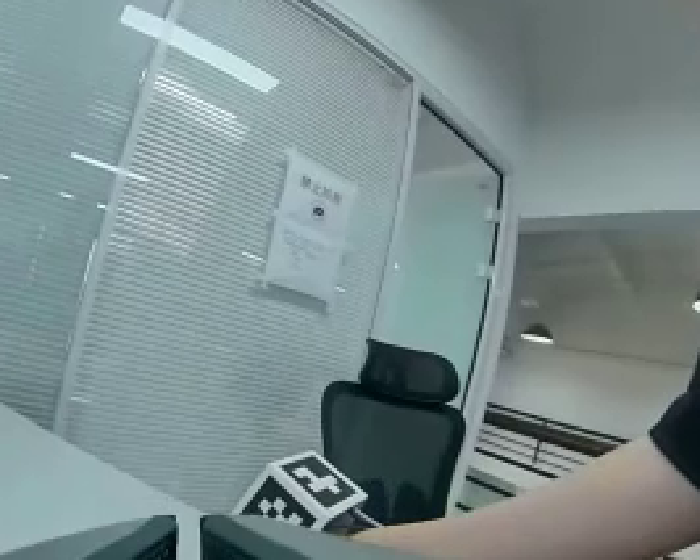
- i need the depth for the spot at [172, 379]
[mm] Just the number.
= 1033
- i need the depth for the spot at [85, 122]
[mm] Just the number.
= 853
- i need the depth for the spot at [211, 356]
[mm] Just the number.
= 1122
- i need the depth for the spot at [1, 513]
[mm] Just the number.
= 301
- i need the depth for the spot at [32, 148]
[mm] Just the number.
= 755
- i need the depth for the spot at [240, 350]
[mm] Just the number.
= 1193
